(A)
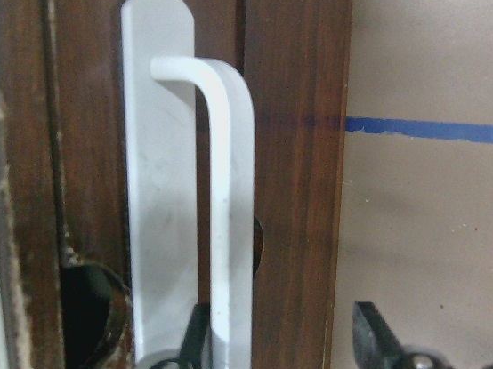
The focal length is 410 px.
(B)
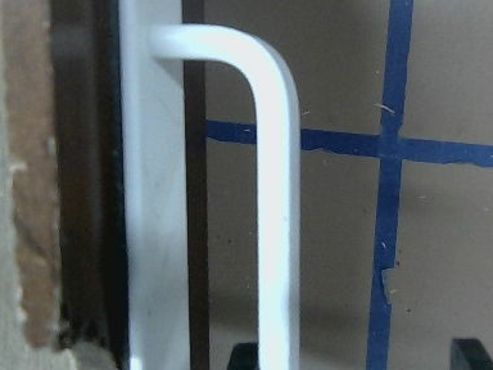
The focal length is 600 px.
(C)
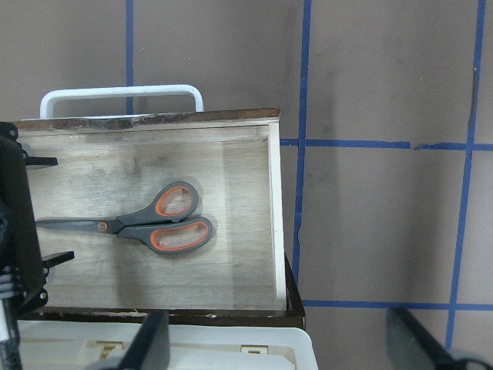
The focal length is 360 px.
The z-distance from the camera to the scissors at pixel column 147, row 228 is 39 centimetres.
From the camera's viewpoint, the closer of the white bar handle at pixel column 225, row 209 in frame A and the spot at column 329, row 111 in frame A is the white bar handle at pixel column 225, row 209 in frame A.
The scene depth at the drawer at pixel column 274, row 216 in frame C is 35 centimetres.
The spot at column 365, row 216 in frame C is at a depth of 52 centimetres.
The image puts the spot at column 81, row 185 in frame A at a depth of 12 centimetres.
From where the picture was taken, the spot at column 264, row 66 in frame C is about 50 centimetres away.
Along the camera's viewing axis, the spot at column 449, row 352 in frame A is 25 centimetres out.
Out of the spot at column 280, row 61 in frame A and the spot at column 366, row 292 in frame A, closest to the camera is the spot at column 280, row 61 in frame A.
